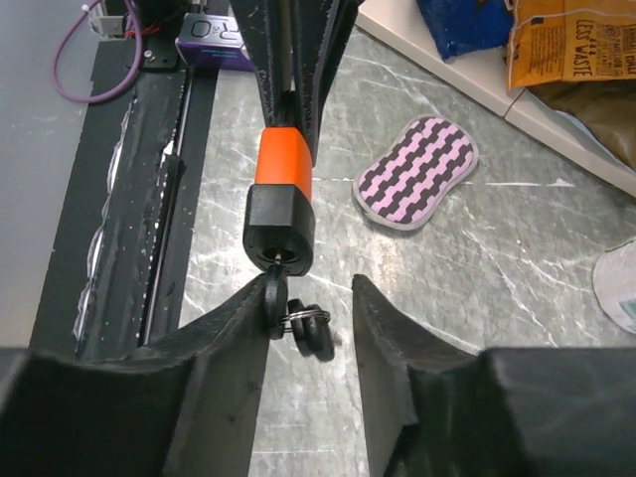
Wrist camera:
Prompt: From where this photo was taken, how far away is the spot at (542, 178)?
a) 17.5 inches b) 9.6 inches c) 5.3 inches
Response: a

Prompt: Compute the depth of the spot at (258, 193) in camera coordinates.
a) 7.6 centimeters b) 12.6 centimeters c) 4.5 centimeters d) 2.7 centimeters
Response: b

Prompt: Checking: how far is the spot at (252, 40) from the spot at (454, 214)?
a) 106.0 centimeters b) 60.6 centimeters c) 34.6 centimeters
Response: c

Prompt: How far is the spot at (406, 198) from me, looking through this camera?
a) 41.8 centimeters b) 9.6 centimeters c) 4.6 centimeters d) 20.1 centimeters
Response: a

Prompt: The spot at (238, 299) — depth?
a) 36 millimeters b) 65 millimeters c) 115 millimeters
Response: c

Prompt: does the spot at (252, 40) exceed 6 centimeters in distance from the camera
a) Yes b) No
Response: a

